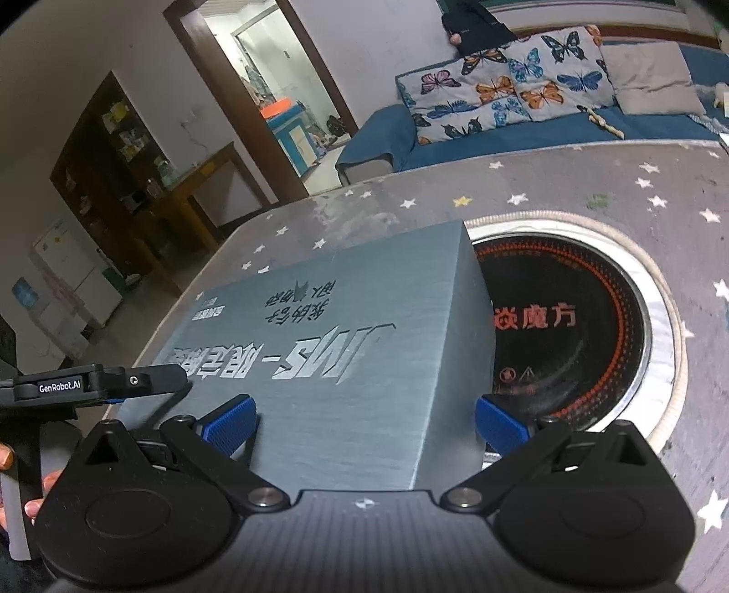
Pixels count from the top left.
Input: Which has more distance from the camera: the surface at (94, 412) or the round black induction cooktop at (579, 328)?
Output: The surface at (94, 412)
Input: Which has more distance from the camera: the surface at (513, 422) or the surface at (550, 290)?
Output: The surface at (550, 290)
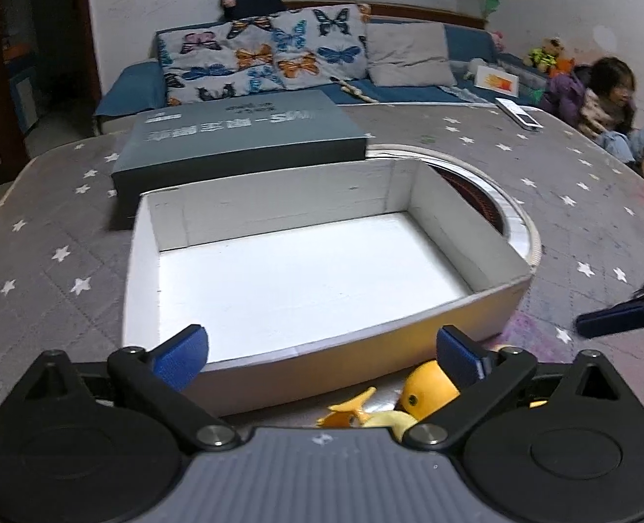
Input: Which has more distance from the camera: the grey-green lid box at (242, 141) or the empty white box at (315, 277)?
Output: The grey-green lid box
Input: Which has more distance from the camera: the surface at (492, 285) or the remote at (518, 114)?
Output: The remote at (518, 114)
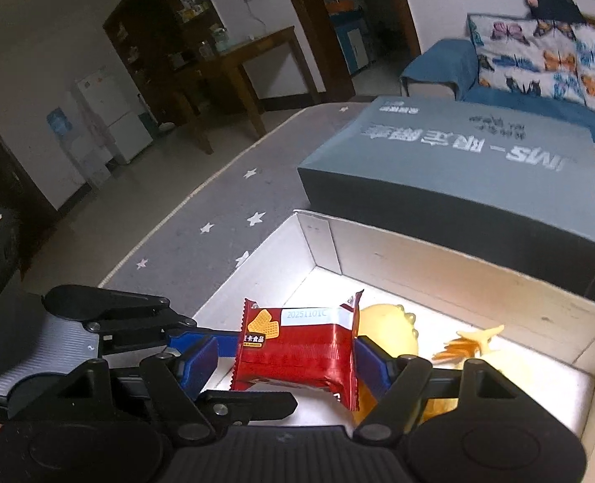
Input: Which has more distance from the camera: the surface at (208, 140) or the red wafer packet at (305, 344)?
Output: The surface at (208, 140)
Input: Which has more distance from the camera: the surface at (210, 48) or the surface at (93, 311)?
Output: The surface at (210, 48)
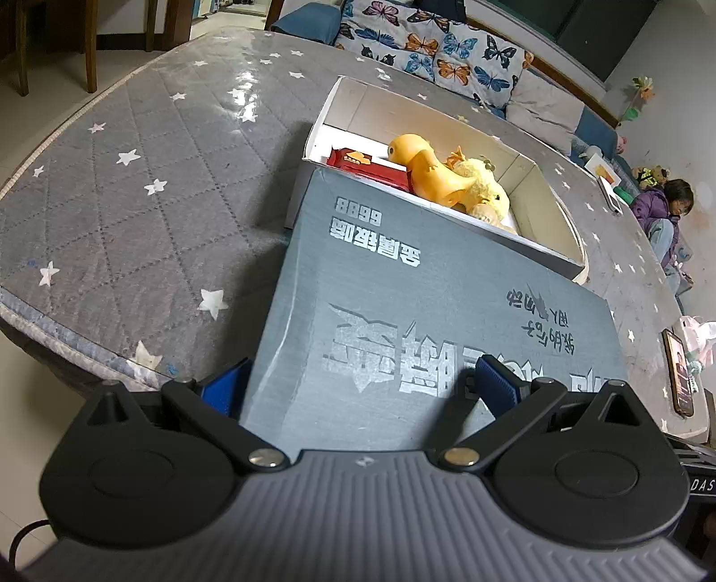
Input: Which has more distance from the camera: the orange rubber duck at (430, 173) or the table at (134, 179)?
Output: The orange rubber duck
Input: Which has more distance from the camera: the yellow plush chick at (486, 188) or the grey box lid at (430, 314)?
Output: The yellow plush chick
